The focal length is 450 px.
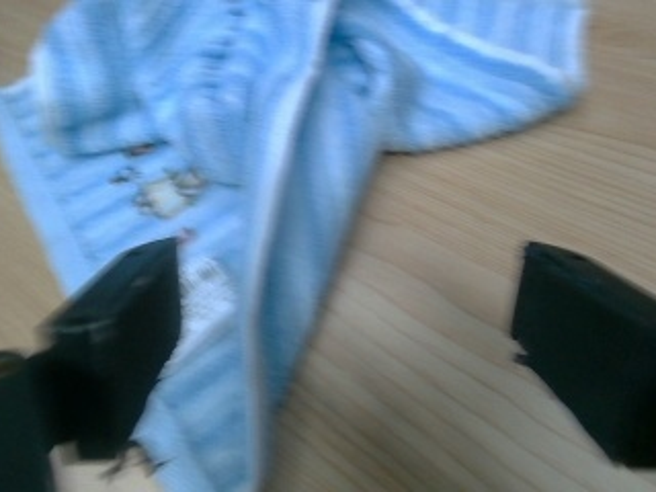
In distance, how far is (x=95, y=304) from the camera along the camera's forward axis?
2.65 inches

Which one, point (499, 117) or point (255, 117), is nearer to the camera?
point (255, 117)

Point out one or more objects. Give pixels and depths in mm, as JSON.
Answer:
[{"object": "white label", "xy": [203, 285], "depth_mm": 166}]

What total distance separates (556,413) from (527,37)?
0.609 ft

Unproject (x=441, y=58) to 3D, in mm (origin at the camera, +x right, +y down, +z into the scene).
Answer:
(53, -88, 211)

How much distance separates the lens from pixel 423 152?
0.641 ft

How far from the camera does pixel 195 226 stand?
0.181 m

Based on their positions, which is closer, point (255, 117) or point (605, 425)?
point (605, 425)

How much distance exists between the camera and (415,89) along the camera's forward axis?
19.5cm

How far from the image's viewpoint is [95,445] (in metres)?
0.065

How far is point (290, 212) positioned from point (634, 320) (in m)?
0.103

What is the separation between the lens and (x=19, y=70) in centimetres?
25.4

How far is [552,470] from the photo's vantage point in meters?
0.129

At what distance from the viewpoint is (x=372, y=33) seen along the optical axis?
19.0 cm

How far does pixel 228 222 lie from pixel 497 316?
0.107m

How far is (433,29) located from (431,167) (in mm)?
77

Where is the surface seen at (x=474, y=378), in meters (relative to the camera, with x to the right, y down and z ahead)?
(0.046, 0.042, 0.143)

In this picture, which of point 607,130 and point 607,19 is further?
point 607,19
